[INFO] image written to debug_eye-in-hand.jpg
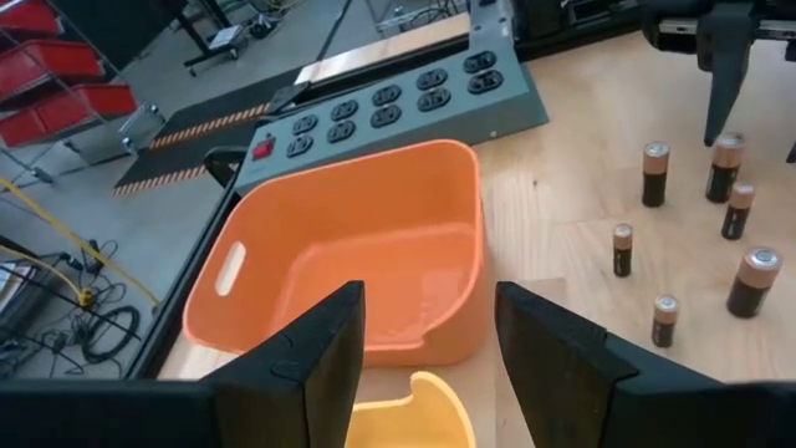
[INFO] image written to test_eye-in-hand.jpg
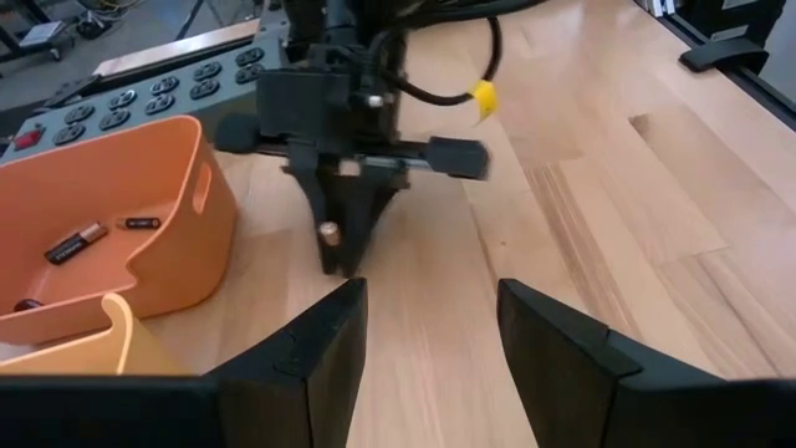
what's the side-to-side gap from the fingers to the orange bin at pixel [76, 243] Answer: 0.297 m left
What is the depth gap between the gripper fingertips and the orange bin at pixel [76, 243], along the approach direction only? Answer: 0.228 m
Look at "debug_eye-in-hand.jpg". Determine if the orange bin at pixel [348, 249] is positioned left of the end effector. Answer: yes
